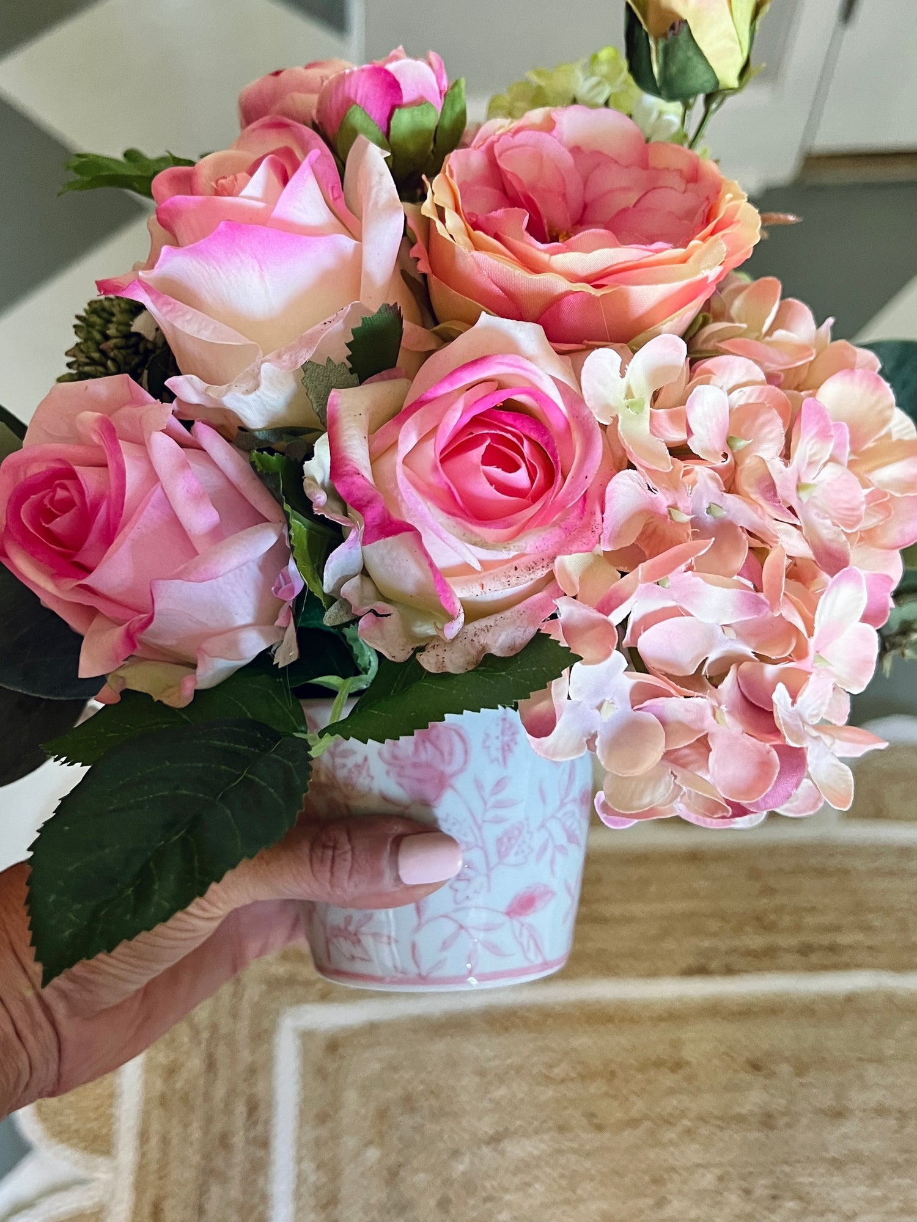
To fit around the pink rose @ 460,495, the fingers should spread 0.098 m.
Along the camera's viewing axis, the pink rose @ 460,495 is 0.318 m out.
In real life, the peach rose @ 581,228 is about 0.102 m long.
